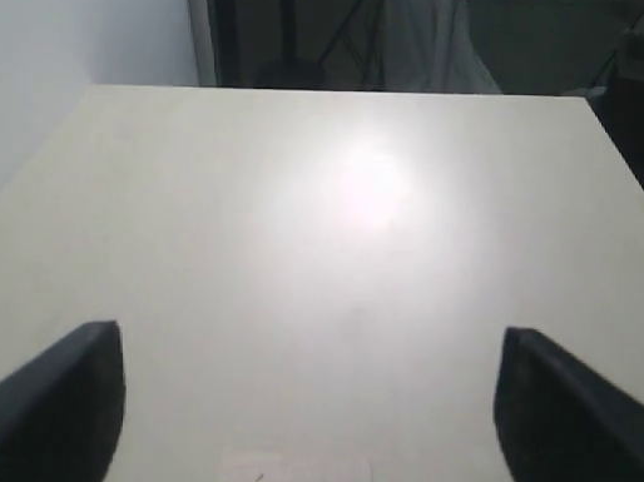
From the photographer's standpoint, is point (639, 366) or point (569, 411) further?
point (639, 366)

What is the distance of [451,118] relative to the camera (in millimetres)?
809

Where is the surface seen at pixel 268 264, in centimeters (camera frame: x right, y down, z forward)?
(-5.0, 2.2, 57.7)

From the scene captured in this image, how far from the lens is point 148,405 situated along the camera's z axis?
0.456 metres

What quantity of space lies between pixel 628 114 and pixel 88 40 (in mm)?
1728

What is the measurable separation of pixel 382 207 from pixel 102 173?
327 mm

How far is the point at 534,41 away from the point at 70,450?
7.750ft

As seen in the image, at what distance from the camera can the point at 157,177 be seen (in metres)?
0.700

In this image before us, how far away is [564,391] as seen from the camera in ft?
0.308

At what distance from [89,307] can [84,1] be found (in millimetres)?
494

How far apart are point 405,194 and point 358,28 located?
2261mm

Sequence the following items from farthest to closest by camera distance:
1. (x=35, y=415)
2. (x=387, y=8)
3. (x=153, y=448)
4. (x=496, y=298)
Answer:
1. (x=387, y=8)
2. (x=496, y=298)
3. (x=153, y=448)
4. (x=35, y=415)

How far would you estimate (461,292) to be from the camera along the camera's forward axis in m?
0.547

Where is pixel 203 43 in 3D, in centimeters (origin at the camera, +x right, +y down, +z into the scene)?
(-26.2, -43.7, 133.9)

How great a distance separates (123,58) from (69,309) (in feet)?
1.886

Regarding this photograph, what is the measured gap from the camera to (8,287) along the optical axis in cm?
55.7

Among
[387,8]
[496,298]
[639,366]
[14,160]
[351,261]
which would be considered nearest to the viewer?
[639,366]

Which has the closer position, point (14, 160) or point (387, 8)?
point (14, 160)

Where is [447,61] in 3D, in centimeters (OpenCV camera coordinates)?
(37.5, -53.4, 182.0)

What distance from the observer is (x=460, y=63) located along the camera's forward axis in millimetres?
2172

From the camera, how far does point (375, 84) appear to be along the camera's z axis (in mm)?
2463

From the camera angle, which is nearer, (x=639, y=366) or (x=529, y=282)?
(x=639, y=366)

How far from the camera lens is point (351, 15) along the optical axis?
260.0cm
